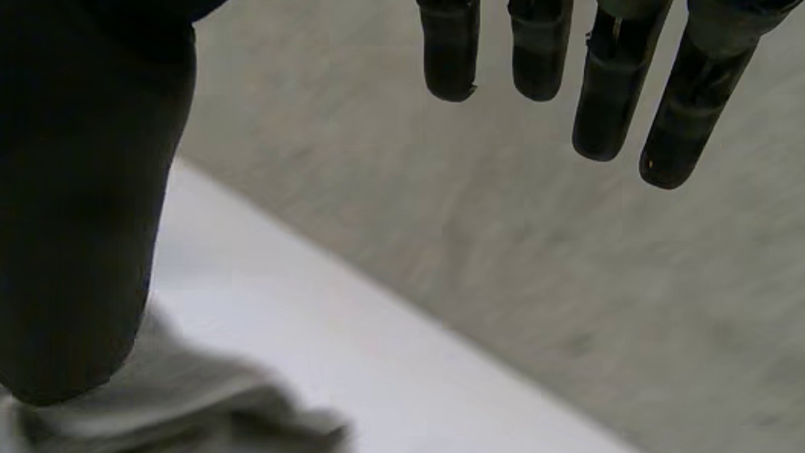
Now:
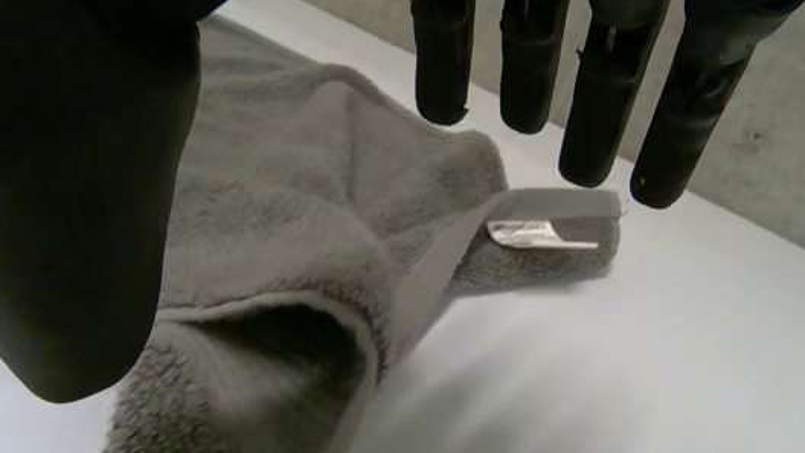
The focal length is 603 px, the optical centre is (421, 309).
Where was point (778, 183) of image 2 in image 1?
[602, 383]
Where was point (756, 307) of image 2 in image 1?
out of view
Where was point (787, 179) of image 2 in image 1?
[609, 380]
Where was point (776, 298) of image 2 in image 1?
out of view
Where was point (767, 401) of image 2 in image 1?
out of view
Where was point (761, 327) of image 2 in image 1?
out of view
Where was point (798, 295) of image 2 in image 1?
out of view
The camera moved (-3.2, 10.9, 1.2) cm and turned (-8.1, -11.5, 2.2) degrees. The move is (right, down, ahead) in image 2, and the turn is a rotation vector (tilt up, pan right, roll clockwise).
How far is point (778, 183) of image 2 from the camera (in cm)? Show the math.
Same point in image 1: (602, 383)
Lens distortion: small
With the camera's turn undone = (602, 383) rotated by (8.1, 11.5, -2.2) degrees = (744, 290)
Parallax in y = 290 − 183 = 107 px
Pixels from centre = 290 − 309 = -19 px
Depth = (focal length × move down − pixels from centre × move ahead) / parallax = (603 × 10.9 − (-19) × 1.2) / 107 = (6572.7 − (-22.8)) / 107 = 6595.5 / 107 = 61.6 cm
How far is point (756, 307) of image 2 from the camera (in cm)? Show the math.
Same point in image 1: out of view, so can't triangulate
Estimated depth ≈ 52.2 cm
